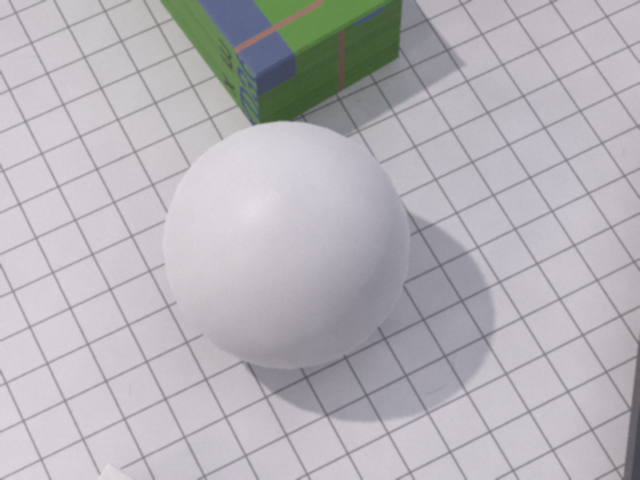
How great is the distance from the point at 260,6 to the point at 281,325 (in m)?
0.106

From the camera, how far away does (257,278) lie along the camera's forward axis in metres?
0.390

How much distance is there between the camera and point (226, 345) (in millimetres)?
409

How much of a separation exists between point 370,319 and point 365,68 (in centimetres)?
10.2

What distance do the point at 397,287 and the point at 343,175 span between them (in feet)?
0.115

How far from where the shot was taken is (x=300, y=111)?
0.475 m

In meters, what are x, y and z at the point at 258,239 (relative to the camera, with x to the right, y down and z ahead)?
(-0.015, 0.000, 0.389)

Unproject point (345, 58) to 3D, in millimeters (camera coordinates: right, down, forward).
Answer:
(8, -54, 464)

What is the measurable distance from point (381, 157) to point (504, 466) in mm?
102

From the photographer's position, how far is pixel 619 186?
0.466 meters

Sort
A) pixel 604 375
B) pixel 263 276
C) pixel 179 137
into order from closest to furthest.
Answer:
pixel 263 276 < pixel 604 375 < pixel 179 137

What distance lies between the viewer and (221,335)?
0.405m

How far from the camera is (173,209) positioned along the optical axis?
410mm

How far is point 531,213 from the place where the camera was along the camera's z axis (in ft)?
1.516

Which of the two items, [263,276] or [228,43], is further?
[228,43]

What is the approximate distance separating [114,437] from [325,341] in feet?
0.238

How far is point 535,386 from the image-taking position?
1.440 feet

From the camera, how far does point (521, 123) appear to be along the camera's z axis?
0.475 meters

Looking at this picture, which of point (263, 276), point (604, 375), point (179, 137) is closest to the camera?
point (263, 276)

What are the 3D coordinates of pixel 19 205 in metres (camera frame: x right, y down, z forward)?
(-0.090, -0.010, 0.465)

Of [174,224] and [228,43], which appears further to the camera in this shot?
[228,43]

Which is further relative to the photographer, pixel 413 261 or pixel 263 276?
pixel 413 261

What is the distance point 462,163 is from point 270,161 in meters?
0.092
